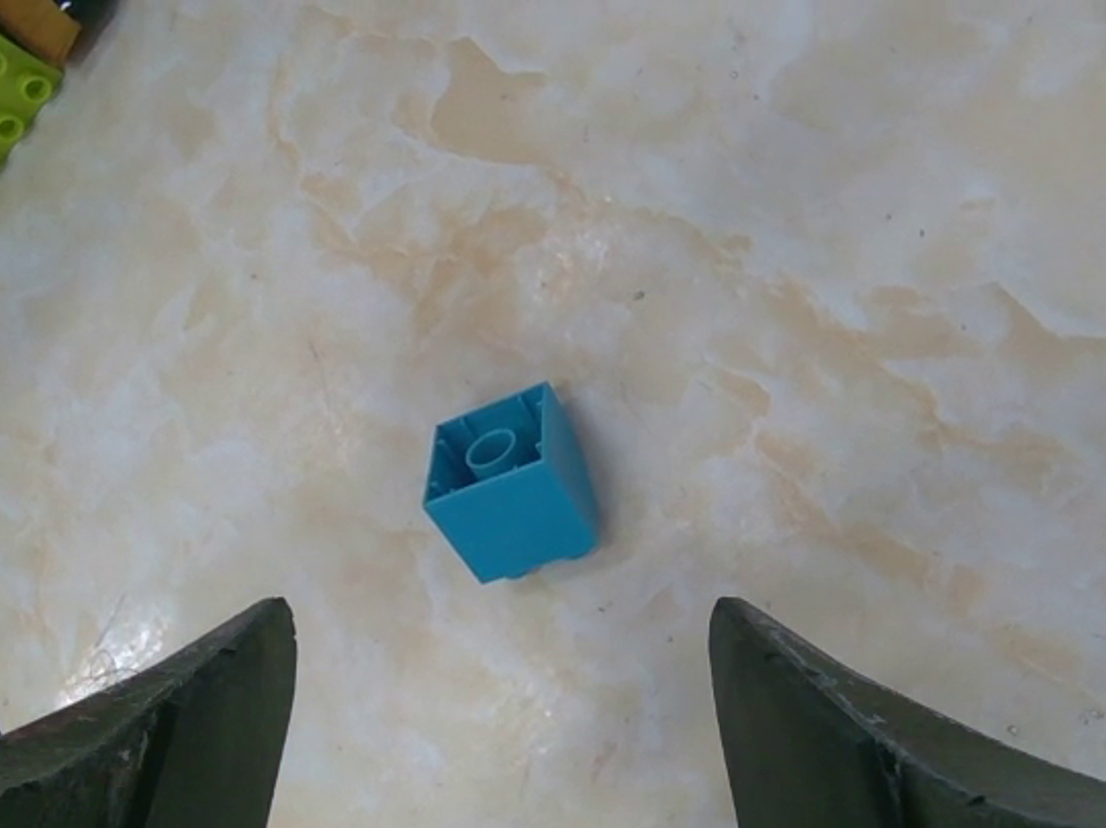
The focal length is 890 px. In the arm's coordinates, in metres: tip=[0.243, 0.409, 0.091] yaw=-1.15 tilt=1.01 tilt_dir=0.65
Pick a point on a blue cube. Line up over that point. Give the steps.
Blue cube: pixel (510, 501)
Where the gripper would land: (606, 609)
Gap right in the image ≈ -0.015 m
Gap up in the image ≈ 0.024 m
Image right, in the arm's axes = (cos(yaw), sin(yaw)) = (cos(-1.15), sin(-1.15)) = (0.408, -0.913)
Image up, in the arm's axes = (-sin(yaw), cos(yaw)) = (0.913, 0.408)
Move = gap right × image right + gap up × image up = -0.015 × (0.408, -0.913) + 0.024 × (0.913, 0.408) = (0.016, 0.023) m
New position = tip + move = (0.243, 0.409) + (0.016, 0.023) = (0.259, 0.432) m
Length of the move = √(0.016² + 0.023²) = 0.028 m
Already lined up (within 0.02 m)? 0.028 ≥ 0.02, so no
